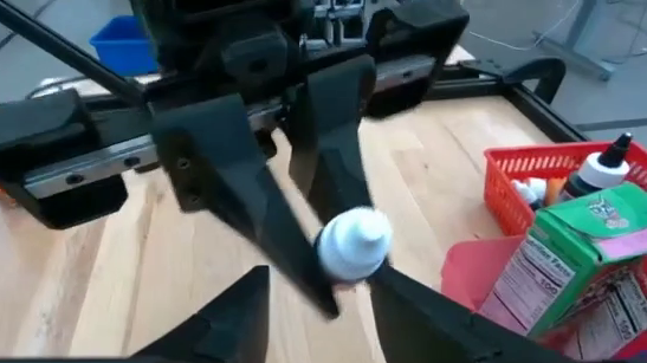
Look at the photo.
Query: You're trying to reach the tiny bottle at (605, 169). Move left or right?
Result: right
